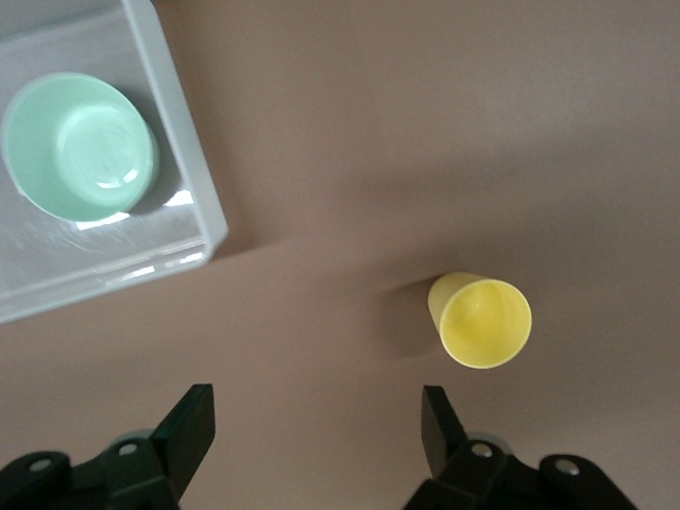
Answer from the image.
depth offset the surface at column 278, row 402 relative to the surface at column 255, row 66	5.7 centimeters.
distance from the surface at column 128, row 74 to the surface at column 526, row 436	54.4 centimeters.
dist the surface at column 255, row 66 to the surface at column 278, row 402	33.1 centimeters.
